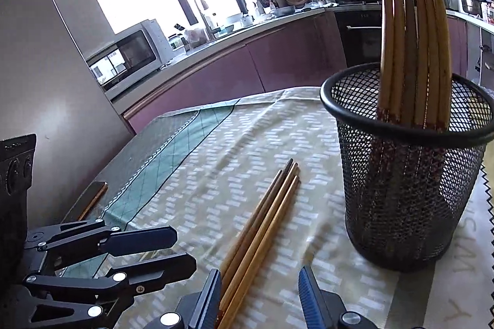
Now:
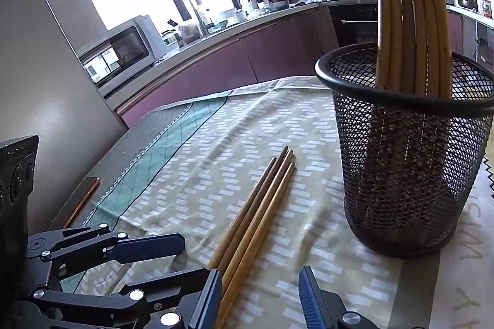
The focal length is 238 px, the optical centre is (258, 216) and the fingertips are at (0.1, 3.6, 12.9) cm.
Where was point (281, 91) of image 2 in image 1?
[287, 102]
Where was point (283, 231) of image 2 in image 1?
[287, 242]
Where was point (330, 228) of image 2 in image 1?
[331, 241]
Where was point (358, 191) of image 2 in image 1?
[358, 207]
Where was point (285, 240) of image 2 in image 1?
[288, 251]
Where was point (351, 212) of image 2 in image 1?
[351, 226]
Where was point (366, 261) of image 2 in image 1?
[364, 273]
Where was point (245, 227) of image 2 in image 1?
[251, 238]
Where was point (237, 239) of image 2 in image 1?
[244, 249]
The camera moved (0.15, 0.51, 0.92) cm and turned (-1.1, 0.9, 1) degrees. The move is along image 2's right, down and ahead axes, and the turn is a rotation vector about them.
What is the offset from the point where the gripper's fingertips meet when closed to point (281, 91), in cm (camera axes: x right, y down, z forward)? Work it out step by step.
Same point in image 1: (287, 102)
Lens distortion: too large to triangulate
Estimated depth ≈ 29.1 cm
Right of the camera ≈ 3.1 cm
Down from the camera ≈ -17.1 cm
Offset = (right, down, depth) - fingertips = (3.1, -17.1, 29.1) - (0.1, 3.6, 12.9) = (3.0, -20.7, 16.2) cm
Is that point where the fingertips would close? no
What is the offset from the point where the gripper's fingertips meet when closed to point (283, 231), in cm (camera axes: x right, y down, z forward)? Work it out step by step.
Same point in image 1: (287, 242)
Lens distortion: small
With the camera's turn undone = (287, 242) rotated by (1.1, -0.9, -1) degrees = (284, 237)
Shift in y = 237 - 231 = 6 px, too small to triangulate
Estimated depth ≈ 16.0 cm
Right of the camera = (x - centre x) × depth / focal length = (283 - 258) × 16.0 / 238 = 1.7 cm
Down from the camera = (y - centre y) × depth / focal length = (231 - 216) × 16.0 / 238 = 1.0 cm
Offset = (right, down, depth) - fingertips = (1.7, 1.0, 16.0) - (0.1, 3.6, 12.9) = (1.6, -2.6, 3.1) cm
Is that point where the fingertips would close? no
